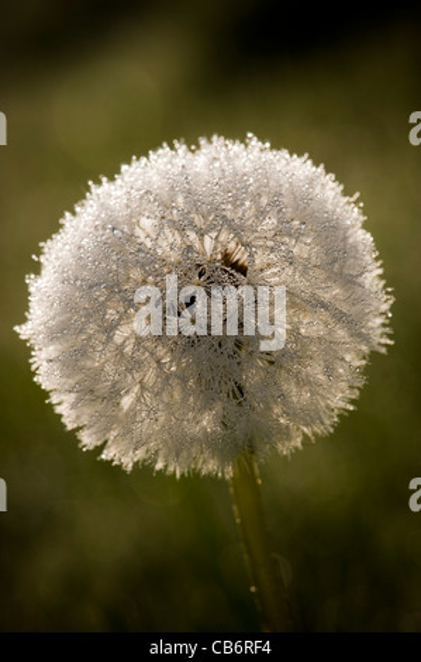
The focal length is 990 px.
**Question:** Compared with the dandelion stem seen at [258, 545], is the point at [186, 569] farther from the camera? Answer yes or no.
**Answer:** yes

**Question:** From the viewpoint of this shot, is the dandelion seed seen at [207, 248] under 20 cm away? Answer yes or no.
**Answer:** yes

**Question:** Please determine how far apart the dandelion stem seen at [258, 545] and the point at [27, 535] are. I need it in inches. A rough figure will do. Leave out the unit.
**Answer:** 2

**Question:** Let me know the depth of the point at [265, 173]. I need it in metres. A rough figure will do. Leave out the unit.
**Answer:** 0.12

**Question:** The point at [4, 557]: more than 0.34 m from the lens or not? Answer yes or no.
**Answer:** no

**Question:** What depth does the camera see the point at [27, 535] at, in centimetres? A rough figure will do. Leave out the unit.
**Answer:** 17

